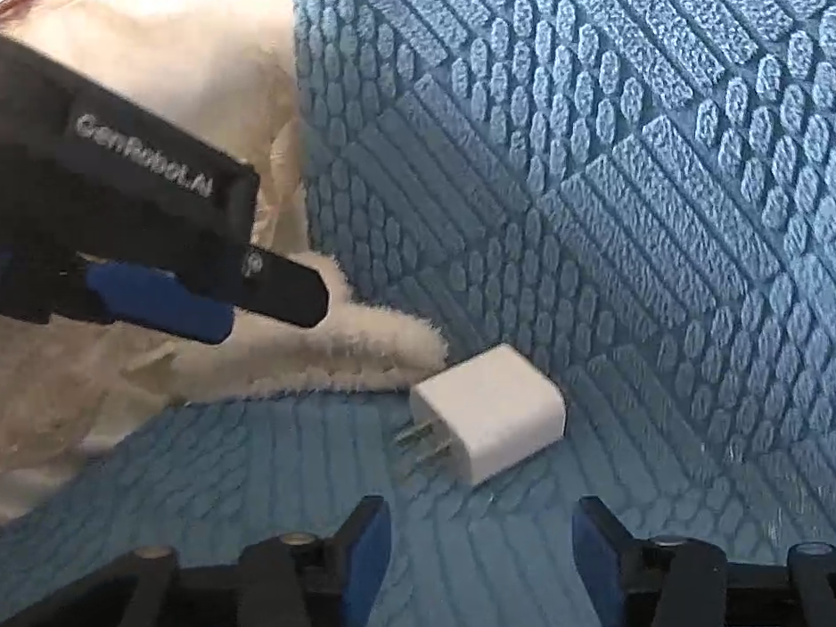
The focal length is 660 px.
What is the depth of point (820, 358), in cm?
18.1
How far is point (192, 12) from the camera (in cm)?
22.9
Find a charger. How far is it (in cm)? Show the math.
Location: (492, 411)
Opposite edges: (433, 442), (551, 380)
Apparent size = sqrt((551 - 433)**2 + (442 - 380)**2) = 133 px
Real size ~ 4.8 cm
Distance from the camera = focal length * real size / apparent size = 660 * 4.8 / 133 = 23.8 cm
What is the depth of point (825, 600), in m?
0.071
